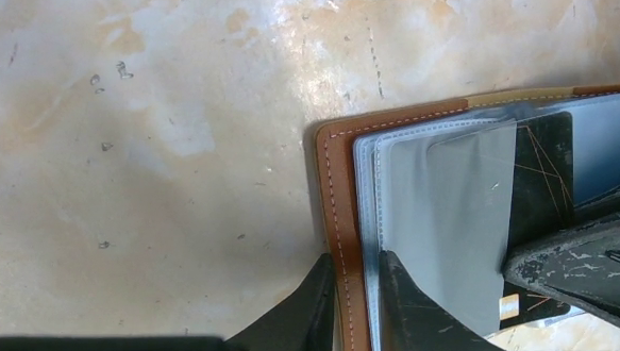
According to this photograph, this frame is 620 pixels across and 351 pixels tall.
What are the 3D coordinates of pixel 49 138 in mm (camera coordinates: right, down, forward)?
(-61, -8, 116)

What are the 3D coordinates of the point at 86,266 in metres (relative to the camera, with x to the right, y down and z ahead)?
(-0.058, 0.024, 0.126)

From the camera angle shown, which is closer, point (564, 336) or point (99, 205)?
point (99, 205)

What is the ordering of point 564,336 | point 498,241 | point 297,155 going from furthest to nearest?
point 564,336 > point 498,241 > point 297,155

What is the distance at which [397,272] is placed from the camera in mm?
121

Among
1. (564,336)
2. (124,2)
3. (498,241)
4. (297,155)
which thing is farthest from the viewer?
(564,336)

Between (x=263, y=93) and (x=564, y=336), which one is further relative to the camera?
(x=564, y=336)

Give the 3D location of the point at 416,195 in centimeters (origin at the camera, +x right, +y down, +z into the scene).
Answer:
(3.6, 0.7, 15.2)

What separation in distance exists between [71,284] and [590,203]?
0.568ft

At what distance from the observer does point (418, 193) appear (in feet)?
0.497

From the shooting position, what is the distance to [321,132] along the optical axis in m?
0.138

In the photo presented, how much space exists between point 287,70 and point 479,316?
12.0 cm

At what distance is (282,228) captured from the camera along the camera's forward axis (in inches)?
5.65

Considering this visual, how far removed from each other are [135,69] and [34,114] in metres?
0.025

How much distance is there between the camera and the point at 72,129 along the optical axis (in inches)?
4.62

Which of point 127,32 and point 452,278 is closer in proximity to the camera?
point 127,32

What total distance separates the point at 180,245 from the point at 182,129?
0.107 ft

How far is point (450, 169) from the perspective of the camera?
151mm

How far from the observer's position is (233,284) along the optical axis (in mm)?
142

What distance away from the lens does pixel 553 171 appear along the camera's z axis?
0.156 meters

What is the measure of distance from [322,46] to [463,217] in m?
0.076

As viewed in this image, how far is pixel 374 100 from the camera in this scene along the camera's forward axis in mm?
145

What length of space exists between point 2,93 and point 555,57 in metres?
0.173
